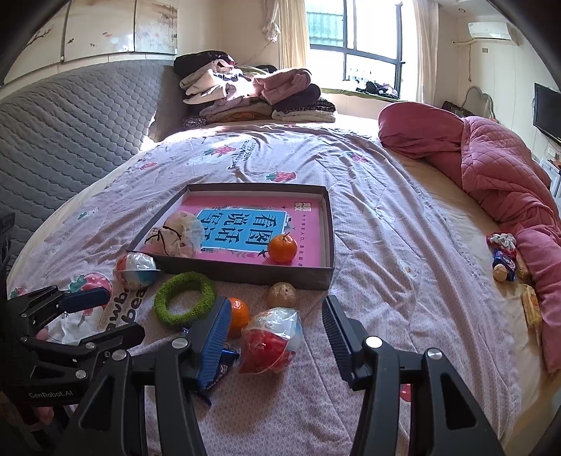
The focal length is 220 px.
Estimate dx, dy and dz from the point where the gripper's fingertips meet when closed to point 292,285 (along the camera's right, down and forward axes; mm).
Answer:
(16, 11, 127)

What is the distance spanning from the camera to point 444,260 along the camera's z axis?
10.56 inches

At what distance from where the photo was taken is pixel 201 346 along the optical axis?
76mm

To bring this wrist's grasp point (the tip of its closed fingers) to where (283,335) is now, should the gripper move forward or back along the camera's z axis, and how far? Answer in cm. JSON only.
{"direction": "forward", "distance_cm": 3.8}

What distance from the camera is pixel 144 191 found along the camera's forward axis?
48.4cm

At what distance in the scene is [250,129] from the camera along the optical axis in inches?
34.05

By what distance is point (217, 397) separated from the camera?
0.161m

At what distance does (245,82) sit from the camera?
1198mm

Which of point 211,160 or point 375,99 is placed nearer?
point 211,160

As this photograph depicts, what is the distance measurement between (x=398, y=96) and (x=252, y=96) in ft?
7.777

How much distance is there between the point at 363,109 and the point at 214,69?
6.801 feet

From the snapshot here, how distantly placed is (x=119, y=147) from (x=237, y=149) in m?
0.625

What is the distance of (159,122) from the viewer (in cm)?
97.1

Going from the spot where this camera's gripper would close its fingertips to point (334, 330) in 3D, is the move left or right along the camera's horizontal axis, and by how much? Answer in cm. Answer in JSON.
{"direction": "right", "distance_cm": 2.5}

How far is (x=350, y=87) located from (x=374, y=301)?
3142 mm

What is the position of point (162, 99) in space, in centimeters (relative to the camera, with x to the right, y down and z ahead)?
(-70.7, -89.2, 94.8)

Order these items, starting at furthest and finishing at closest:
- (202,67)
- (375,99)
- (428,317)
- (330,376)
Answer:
(375,99)
(202,67)
(428,317)
(330,376)

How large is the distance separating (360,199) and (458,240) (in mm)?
229

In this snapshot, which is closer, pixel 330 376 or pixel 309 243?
pixel 330 376

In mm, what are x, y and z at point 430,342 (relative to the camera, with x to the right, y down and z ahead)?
(174, 111, 183)

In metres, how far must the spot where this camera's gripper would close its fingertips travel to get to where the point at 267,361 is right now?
0.063

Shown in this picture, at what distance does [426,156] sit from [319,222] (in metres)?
0.651

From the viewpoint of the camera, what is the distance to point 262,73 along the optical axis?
1473 mm

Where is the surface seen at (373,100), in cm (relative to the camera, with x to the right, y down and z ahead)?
(125.0, -189.6, 214.0)

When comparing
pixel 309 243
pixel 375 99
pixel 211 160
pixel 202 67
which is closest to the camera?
pixel 309 243

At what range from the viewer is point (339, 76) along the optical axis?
243.8 centimetres

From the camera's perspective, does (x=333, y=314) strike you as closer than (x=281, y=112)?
Yes
